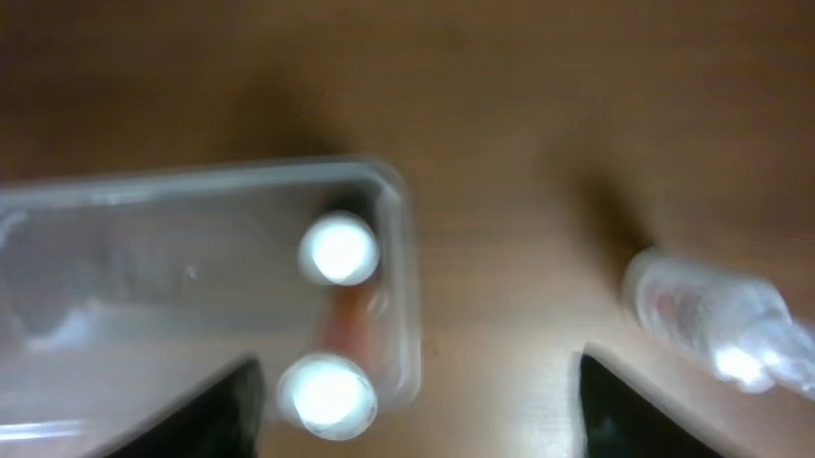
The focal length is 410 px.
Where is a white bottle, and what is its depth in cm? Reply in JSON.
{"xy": [711, 307], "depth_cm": 24.5}
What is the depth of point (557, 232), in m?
0.311
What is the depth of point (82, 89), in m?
0.287
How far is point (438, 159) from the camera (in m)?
0.301
